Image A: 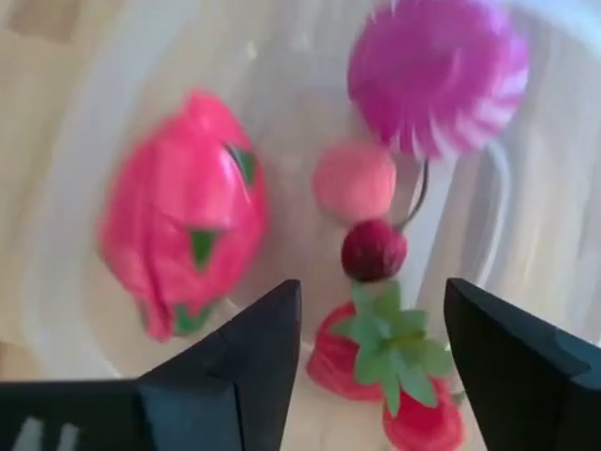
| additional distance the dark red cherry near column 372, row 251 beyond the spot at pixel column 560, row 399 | 0.082m |
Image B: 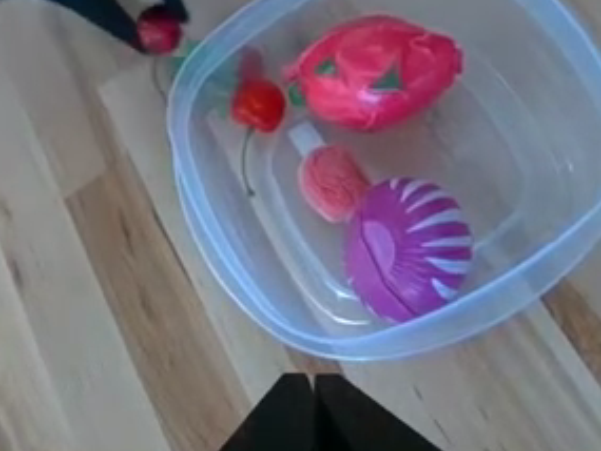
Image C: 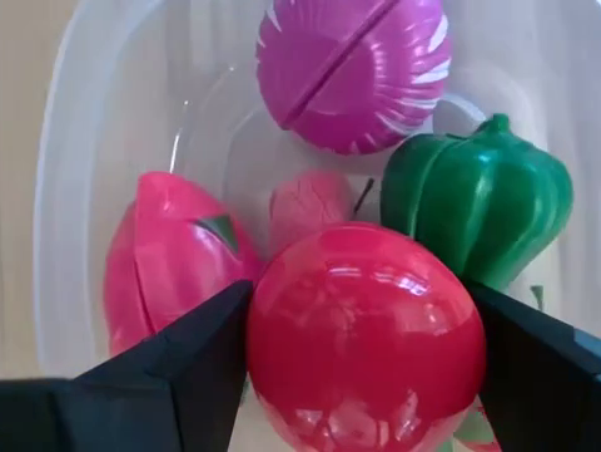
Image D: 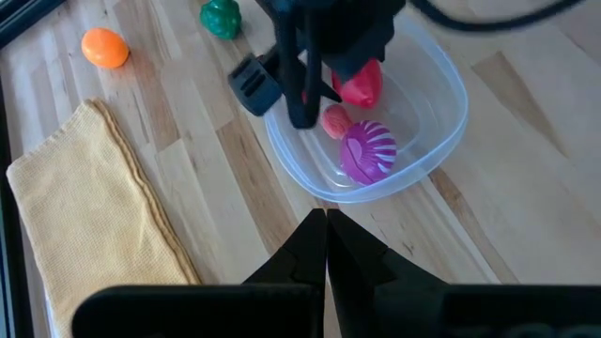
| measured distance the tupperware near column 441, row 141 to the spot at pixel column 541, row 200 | 0.087m |
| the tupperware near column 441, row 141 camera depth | 0.267m |
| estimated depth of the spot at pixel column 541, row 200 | 0.237m |
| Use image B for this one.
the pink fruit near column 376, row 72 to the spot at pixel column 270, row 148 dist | 0.058m |
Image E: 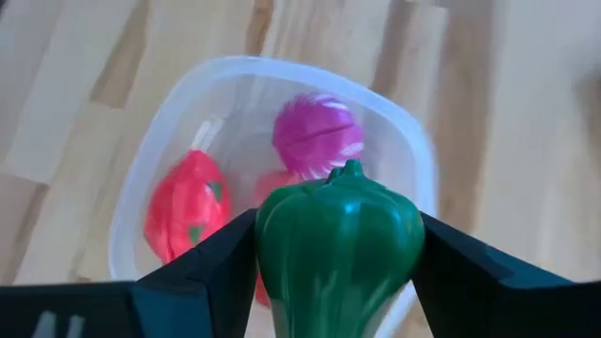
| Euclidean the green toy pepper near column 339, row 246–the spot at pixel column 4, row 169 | 0.297m |
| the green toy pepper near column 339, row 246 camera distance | 0.074m |
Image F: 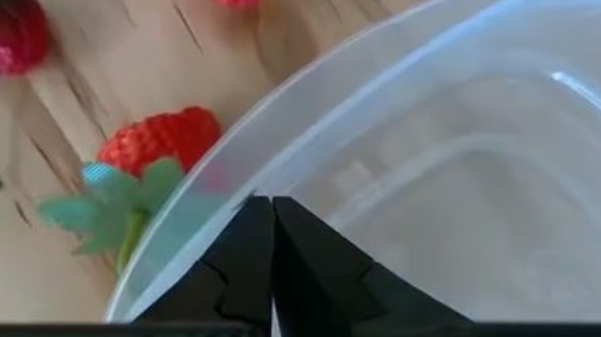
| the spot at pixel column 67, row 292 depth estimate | 0.132m |
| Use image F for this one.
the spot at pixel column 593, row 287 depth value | 0.161m |
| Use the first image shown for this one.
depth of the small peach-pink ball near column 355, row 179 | 0.148m |
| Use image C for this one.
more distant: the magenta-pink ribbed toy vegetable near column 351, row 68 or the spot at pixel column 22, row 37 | the spot at pixel column 22, row 37 |
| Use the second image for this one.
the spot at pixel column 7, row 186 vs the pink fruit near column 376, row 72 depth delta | 0.055m |
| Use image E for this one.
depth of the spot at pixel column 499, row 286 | 0.058m |
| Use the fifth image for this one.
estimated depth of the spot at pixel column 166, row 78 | 0.248m |
